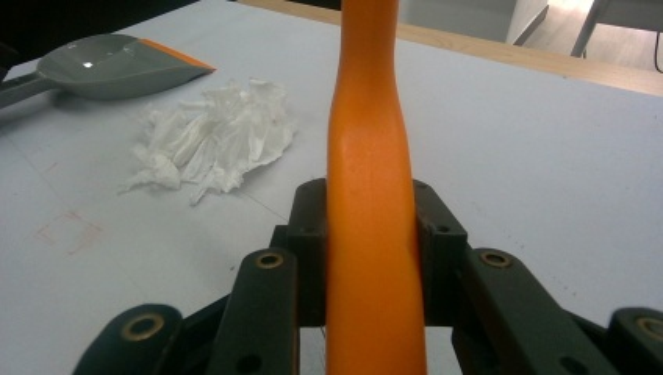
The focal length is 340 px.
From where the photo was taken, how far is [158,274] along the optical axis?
0.212 m

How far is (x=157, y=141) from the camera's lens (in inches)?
11.15

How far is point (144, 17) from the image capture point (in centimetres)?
58.4

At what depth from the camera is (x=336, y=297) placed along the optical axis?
0.249 ft

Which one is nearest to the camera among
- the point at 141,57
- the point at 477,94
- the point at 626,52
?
the point at 477,94

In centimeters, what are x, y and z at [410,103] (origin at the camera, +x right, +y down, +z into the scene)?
(7.7, -8.0, 32.8)

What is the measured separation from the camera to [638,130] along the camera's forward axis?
0.279m

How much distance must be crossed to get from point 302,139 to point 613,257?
0.761ft

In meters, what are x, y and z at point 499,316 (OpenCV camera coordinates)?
(0.027, 0.021, 0.055)

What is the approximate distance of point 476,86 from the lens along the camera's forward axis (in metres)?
0.343

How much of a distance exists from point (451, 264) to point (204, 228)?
0.647ft

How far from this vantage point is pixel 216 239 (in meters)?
0.228

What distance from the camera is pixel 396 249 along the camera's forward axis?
0.259ft

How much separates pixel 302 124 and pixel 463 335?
26.6cm

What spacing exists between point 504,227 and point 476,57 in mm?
248

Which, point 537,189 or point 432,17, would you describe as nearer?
point 537,189

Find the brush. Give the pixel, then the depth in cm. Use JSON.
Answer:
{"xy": [371, 194], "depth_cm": 8.6}

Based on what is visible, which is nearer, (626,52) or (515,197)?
(515,197)
